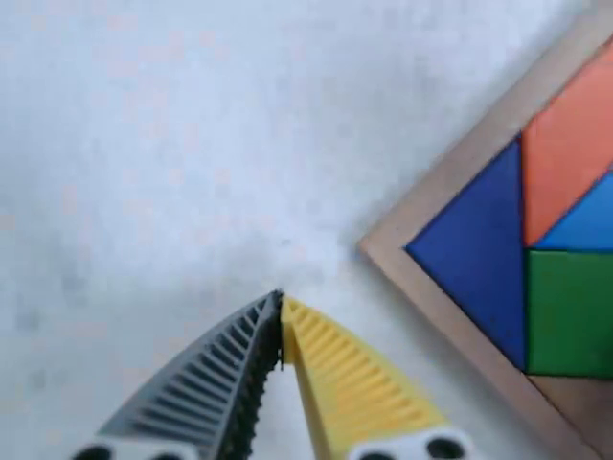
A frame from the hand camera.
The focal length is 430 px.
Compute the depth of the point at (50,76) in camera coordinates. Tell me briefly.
Around 16.8 cm.
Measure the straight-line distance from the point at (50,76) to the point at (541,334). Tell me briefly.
About 20.7 cm.
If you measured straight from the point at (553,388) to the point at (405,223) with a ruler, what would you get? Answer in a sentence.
It's about 7.8 cm.
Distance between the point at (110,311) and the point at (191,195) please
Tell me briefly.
approx 5.4 cm
